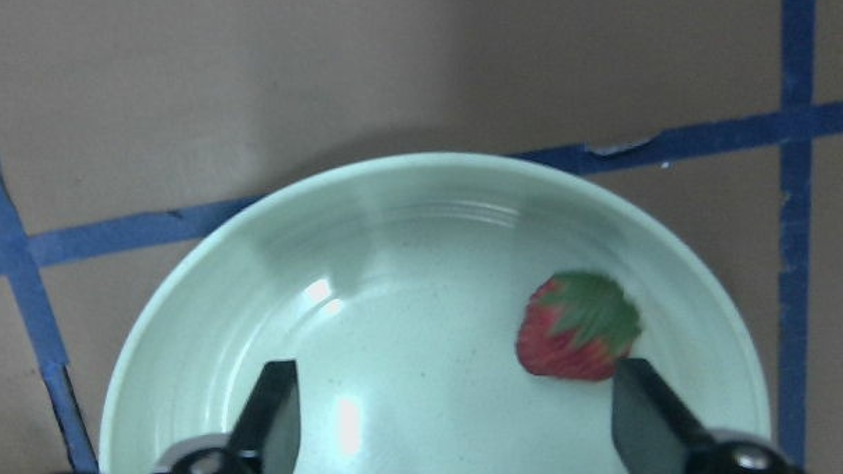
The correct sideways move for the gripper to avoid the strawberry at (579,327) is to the left.
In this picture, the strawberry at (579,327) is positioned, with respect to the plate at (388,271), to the right.
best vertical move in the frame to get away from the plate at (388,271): down
